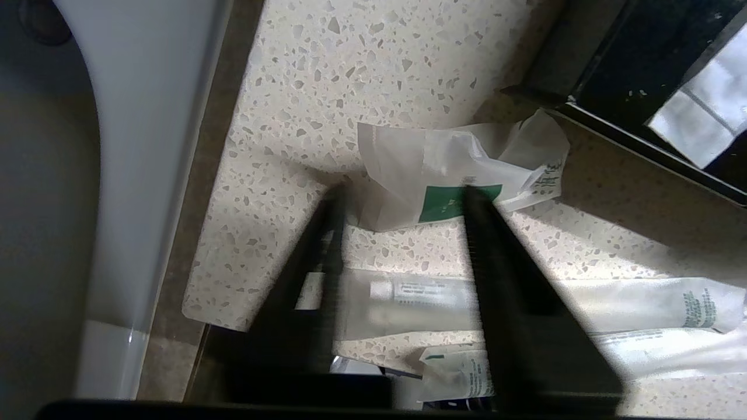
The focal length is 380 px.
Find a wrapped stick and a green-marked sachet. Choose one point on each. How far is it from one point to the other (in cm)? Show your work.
Wrapped stick: at (409, 298), depth ≈ 18.1 cm
Green-marked sachet: at (456, 170), depth ≈ 12.7 cm
Gap in the image plane ≈ 5.6 cm
Depth gap = 18.1 - 12.7 = 5.4 cm
Straight-line distance = √(gap in the image plane² + depth gap²) = √(5.6² + 5.4²) = 7.8 cm
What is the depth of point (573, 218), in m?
0.185
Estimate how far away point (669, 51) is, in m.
0.153
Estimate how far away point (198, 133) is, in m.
0.393
